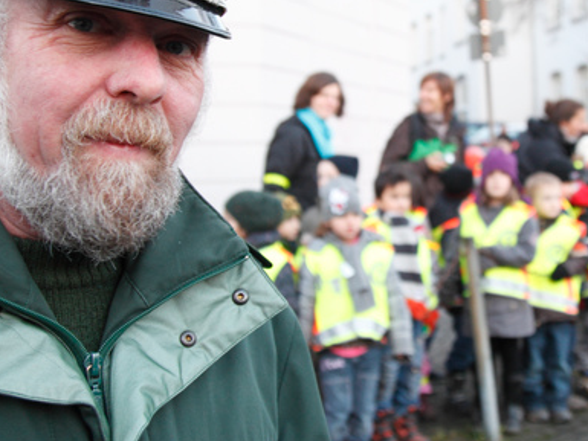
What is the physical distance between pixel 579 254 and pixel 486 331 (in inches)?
38.4

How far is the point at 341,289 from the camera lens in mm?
4839

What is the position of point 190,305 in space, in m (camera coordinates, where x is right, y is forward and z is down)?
(-0.16, 1.42, 0.13)

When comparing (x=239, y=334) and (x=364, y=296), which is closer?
(x=239, y=334)

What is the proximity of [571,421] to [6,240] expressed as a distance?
4.90 meters

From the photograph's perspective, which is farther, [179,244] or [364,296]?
[364,296]

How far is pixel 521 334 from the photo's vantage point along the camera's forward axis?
5.31 m

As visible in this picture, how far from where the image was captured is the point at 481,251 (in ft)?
17.8

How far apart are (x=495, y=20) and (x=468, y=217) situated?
3238mm

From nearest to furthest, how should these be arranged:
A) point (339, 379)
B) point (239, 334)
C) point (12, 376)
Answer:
point (12, 376) → point (239, 334) → point (339, 379)

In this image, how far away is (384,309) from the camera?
4857 millimetres

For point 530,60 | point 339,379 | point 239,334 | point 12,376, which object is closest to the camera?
point 12,376

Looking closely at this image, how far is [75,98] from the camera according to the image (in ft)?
4.29

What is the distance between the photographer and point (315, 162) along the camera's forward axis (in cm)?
577

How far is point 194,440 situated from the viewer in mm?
1347

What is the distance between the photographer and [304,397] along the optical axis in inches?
62.2

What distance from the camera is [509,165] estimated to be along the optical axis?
5.66 meters

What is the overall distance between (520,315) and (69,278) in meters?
4.34

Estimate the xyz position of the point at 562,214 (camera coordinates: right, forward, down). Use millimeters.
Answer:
(1798, 5603, -35)

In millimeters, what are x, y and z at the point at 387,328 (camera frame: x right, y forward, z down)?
(531, 4882, 608)

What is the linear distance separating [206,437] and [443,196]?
5018 millimetres

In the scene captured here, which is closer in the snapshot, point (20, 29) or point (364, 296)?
point (20, 29)

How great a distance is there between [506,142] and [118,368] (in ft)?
24.9
